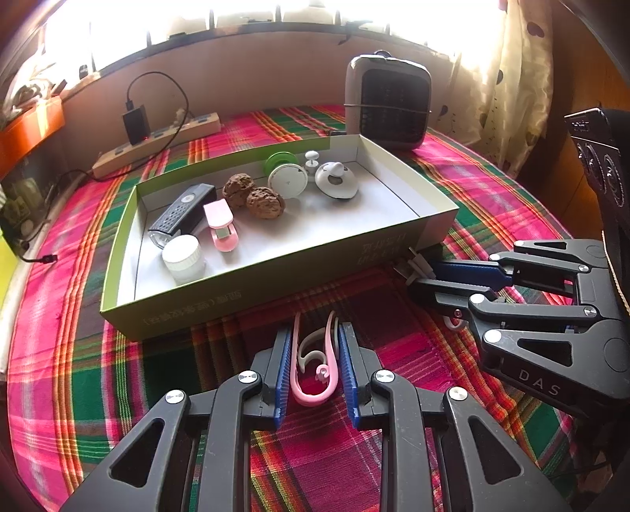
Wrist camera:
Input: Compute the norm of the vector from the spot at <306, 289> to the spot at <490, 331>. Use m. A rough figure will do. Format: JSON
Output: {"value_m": 0.10}
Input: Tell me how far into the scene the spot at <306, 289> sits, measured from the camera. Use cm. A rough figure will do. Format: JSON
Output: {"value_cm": 14}
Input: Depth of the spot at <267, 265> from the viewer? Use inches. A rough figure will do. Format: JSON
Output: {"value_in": 4}
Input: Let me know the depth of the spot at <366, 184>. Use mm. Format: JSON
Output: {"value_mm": 225}
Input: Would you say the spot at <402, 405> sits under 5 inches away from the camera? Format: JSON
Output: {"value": true}
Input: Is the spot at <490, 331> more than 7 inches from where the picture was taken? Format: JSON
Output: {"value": false}
